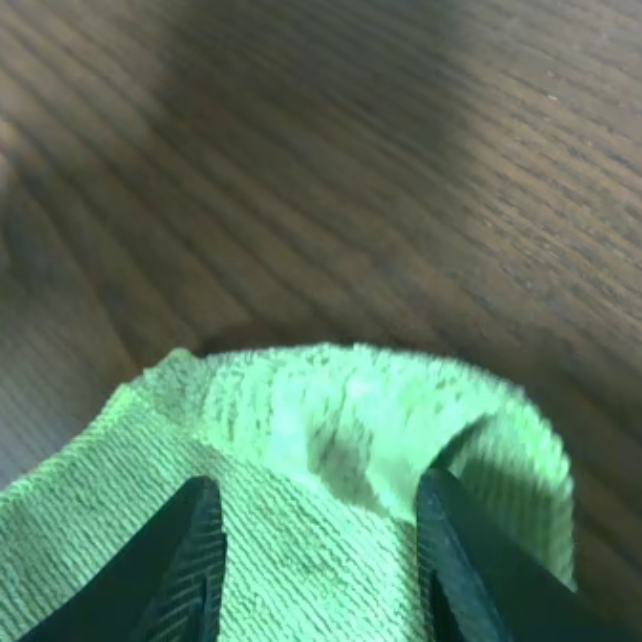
Estimate depth: the lime-green cloth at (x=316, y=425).
A: 13 centimetres
B: 29 centimetres
A
